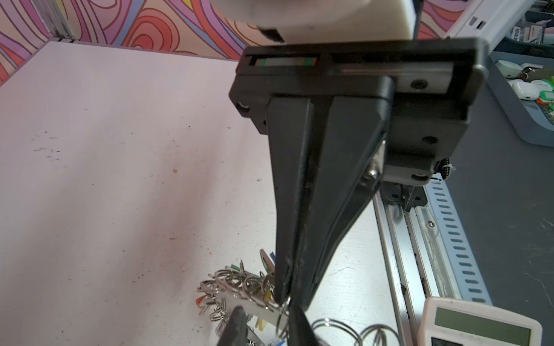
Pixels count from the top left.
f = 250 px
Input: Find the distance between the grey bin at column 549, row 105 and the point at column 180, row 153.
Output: around 79 centimeters
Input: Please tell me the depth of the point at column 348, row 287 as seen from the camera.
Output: around 33 centimeters
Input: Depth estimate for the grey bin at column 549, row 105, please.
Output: around 59 centimeters
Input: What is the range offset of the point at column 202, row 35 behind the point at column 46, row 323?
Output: around 37 centimeters
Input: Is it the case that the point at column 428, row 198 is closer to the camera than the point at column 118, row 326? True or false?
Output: false
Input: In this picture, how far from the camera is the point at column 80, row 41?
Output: around 60 centimeters
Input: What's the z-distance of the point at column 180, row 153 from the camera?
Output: around 43 centimeters
